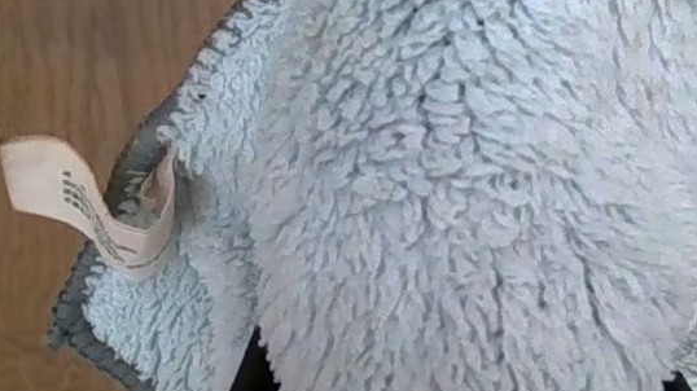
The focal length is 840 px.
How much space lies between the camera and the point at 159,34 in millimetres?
454

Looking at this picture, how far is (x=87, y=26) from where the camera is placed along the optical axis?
1.488 ft

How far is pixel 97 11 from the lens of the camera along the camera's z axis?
0.451 metres

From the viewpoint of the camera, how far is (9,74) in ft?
1.516

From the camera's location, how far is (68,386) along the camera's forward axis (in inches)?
20.51

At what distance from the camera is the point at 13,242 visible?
19.37 inches

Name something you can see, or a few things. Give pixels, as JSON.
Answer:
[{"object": "cloth", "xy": [472, 238]}]
